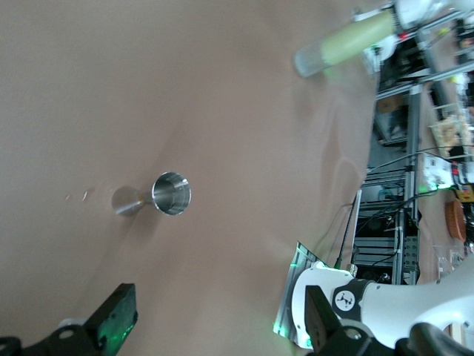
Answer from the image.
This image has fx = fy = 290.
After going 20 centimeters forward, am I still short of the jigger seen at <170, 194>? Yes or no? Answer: no
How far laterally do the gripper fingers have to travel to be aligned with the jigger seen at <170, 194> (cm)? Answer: 6.8 centimeters to the left
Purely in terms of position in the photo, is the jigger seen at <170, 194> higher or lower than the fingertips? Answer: higher
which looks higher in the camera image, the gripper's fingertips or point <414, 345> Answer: the gripper's fingertips
